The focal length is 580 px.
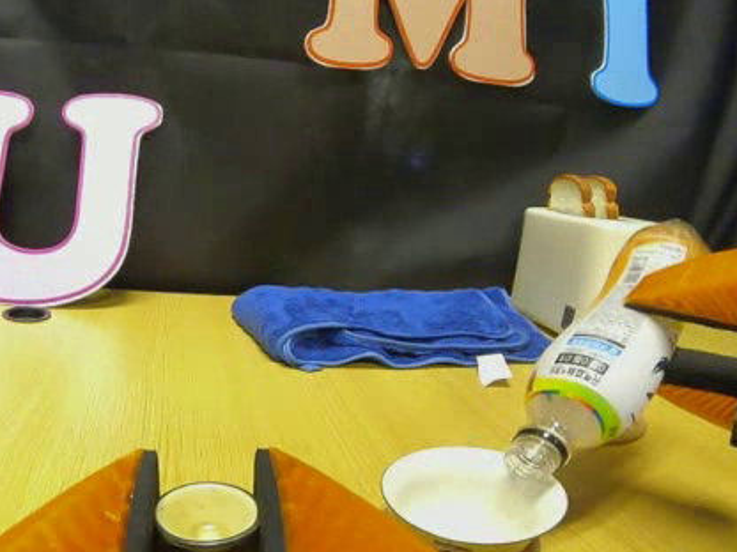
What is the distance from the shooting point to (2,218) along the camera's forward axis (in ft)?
1.940

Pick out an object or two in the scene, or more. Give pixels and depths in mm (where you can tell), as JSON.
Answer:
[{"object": "folded blue towel", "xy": [387, 324], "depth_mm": 593}, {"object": "white toaster", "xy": [573, 260], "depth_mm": 667}, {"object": "open teacup", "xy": [475, 505], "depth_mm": 222}, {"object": "teacup lid", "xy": [206, 517]}, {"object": "water bottle", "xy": [603, 358]}]

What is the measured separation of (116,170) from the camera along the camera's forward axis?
2.030 feet

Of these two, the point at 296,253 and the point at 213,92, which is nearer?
the point at 213,92

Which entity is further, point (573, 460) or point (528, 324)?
point (528, 324)

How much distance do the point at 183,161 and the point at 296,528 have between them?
2.014 ft

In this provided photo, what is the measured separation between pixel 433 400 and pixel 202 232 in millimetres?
390

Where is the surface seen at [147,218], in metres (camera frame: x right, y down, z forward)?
(-0.272, -0.080, 0.661)

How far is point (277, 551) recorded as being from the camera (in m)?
0.110

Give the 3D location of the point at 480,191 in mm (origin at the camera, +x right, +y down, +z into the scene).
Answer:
(164, -130, 792)

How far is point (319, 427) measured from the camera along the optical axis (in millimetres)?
404

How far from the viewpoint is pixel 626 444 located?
390 millimetres

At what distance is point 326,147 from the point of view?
2.319 feet

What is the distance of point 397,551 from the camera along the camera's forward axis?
0.369ft

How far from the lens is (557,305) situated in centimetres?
69.1

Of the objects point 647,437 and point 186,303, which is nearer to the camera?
point 647,437

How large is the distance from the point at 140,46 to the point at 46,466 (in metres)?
0.548

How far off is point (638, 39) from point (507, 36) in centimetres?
28.8
